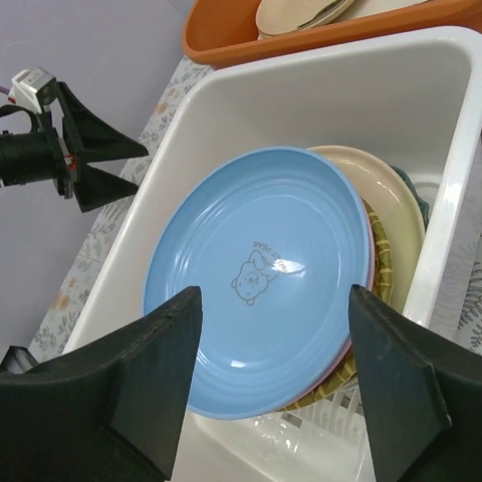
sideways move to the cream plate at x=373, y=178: right: 2.9 inches
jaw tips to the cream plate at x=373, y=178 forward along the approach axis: 6.1 inches
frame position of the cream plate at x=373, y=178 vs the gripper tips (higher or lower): higher
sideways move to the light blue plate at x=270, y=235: left: 0.2 inches
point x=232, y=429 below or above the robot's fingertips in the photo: below
